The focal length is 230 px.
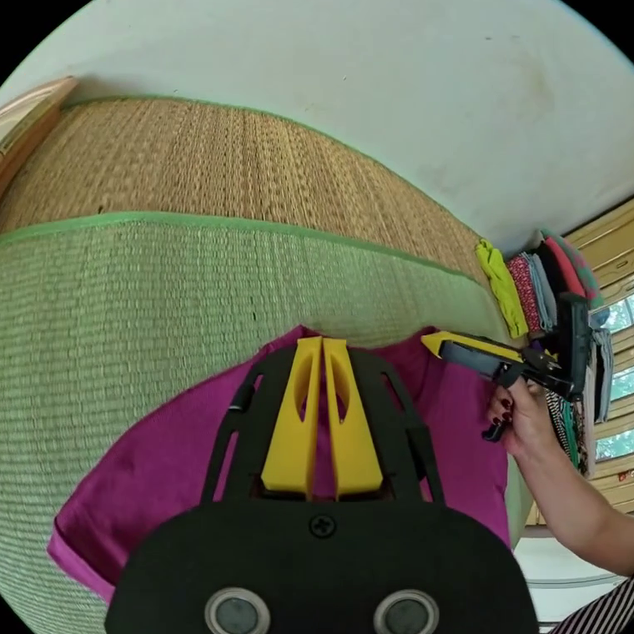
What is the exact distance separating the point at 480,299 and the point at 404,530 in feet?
2.475

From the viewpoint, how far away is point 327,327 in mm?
273

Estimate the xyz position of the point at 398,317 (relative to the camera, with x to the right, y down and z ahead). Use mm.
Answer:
(127, -1, 355)

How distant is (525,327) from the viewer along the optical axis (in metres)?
0.834

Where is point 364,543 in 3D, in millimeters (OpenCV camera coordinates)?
(11, 51, 36)

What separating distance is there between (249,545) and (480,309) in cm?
73.6

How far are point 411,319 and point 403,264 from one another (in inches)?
4.59

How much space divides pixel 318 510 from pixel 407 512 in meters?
0.023

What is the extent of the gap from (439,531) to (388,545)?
1.4 centimetres

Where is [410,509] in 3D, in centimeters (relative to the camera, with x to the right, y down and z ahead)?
(2.3, 4.7, 4.3)

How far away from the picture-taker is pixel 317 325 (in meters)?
0.267

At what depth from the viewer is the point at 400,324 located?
350 millimetres

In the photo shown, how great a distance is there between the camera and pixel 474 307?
557 millimetres

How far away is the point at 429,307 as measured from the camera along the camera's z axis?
0.418 m

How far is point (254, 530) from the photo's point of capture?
0.128 ft

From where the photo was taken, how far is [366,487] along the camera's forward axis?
55mm

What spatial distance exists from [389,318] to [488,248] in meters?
0.901

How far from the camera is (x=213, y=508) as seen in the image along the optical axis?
4.3 cm
